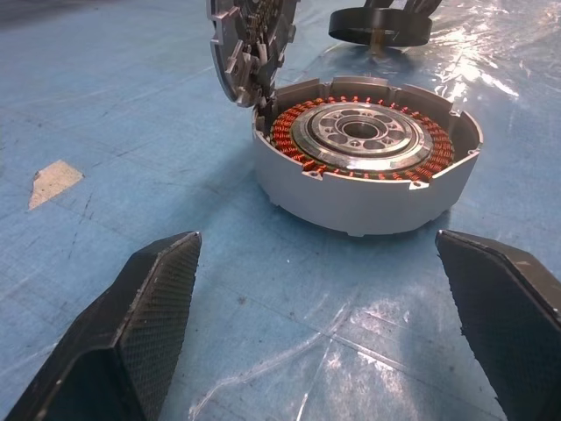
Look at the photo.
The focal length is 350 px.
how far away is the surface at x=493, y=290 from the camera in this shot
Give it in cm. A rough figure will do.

8

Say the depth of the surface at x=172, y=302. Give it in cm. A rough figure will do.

8

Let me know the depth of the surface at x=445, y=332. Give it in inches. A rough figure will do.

4

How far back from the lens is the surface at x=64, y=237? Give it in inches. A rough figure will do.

5

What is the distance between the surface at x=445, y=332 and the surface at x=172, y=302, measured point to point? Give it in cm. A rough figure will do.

8

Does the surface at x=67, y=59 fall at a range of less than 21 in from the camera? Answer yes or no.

yes

